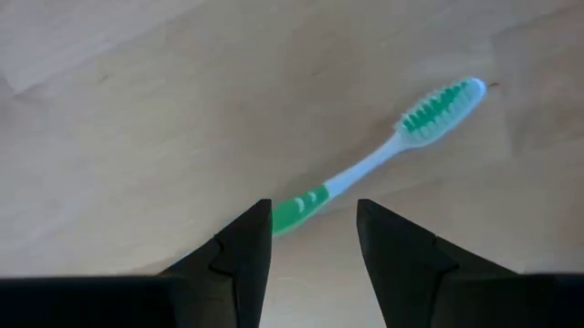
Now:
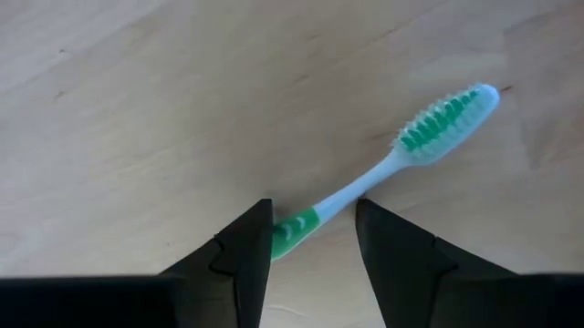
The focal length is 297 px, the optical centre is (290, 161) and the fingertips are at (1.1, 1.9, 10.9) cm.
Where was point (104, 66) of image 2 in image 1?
[144, 55]
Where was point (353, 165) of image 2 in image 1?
[361, 147]
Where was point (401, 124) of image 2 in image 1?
[403, 109]
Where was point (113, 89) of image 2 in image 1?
[152, 75]
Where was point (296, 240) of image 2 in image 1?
[306, 214]
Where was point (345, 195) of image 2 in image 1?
[353, 173]
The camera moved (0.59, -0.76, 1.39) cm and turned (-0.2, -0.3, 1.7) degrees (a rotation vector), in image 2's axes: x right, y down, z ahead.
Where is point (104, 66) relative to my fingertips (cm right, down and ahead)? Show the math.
In image 1: (144, 55)
Lens distortion: small
With the camera's turn undone = (144, 55) rotated by (0.2, 0.3, -1.7) degrees = (143, 58)
Parallax in x = 143 − 104 = 39 px
Pixels from centre = 143 − 290 = -147 px
Depth = (focal length × move right − pixels from centre × move ahead) / parallax = (297 × 0.59 − (-147) × 1.39) / 39 = (175.23 − (-204.33)) / 39 = 379.56 / 39 = 9.7 cm
Right of the camera = (x − centre x) × depth / focal length = (104 − 290) × 9.7 / 297 = -6.1 cm
Down from the camera = (y − centre y) × depth / focal length = (66 − 161) × 9.7 / 297 = -3.1 cm
Offset = (right, down, depth) − fingertips = (-6.1, -3.1, 9.7) − (1.1, 1.9, 10.9) = (-7.2, -5.0, -1.2) cm
Between the fingers? no
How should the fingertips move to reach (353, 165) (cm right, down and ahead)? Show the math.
In image 1: (361, 147)
Lens distortion: small
With the camera's turn undone = (361, 147) rotated by (0.2, 0.3, -1.7) degrees = (362, 144)
Parallax in y = 144 − 165 = -21 px
Pixels from centre = 144 − 161 = -17 px
Depth = (focal length × move down − pixels from centre × move ahead) / parallax = (297 × (-0.76) − (-17) × 1.39) / (-21) = (-225.72 − (-23.63)) / (-21) = -202.09 / (-21) = 9.6 cm
Right of the camera = (x − centre x) × depth / focal length = (353 − 290) × 9.6 / 297 = 2.0 cm
Down from the camera = (y − centre y) × depth / focal length = (165 − 161) × 9.6 / 297 = 0.1 cm
Offset = (right, down, depth) − fingertips = (2.0, 0.1, 9.6) − (1.1, 1.9, 10.9) = (0.9, -1.8, -1.3) cm
Between the fingers? no
